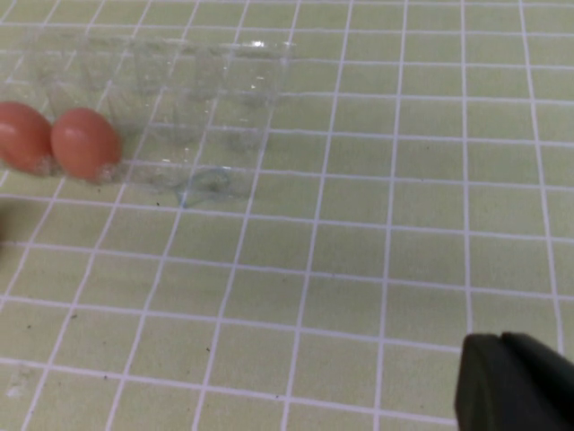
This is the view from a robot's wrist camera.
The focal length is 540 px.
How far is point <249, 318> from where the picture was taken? I'd estimate 32.8 centimetres.
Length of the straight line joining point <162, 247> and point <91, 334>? That's roughly 7.0 centimetres.
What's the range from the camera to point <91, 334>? It's about 33.3 centimetres away.
